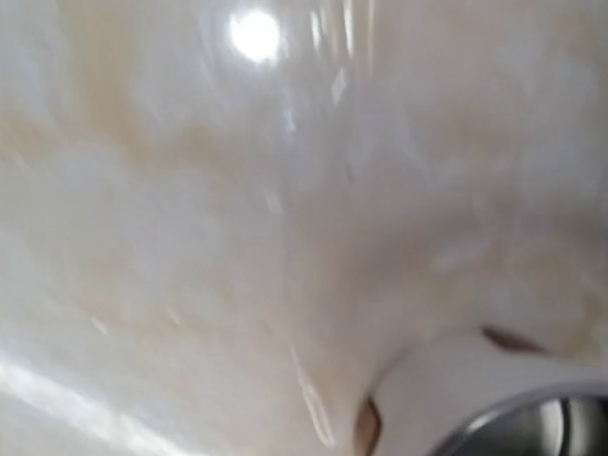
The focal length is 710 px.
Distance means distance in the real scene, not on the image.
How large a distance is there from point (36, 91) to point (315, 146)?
0.279ft

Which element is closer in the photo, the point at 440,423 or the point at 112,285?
the point at 440,423

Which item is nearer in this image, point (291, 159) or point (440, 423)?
point (440, 423)

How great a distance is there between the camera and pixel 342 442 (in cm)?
21.0

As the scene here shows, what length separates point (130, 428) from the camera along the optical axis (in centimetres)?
21.0

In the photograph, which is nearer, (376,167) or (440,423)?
(440,423)

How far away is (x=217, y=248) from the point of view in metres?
0.21

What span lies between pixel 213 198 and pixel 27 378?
80mm

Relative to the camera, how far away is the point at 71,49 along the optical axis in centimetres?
20.3

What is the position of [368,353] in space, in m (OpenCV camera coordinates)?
(0.019, 0.037, 0.209)

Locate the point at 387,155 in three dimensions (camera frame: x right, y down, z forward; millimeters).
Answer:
(24, -21, 205)

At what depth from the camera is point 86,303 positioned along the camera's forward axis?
20.8cm

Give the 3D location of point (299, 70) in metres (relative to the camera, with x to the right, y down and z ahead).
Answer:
(-0.001, -0.046, 0.204)

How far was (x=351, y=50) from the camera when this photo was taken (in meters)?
0.20

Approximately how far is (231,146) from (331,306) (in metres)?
0.06

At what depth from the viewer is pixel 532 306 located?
0.682 feet

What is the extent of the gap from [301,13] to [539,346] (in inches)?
4.86

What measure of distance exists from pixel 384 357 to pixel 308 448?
36mm

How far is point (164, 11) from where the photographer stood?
0.664ft

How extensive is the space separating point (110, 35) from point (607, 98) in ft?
0.50

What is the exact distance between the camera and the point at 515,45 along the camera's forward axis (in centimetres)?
20.3
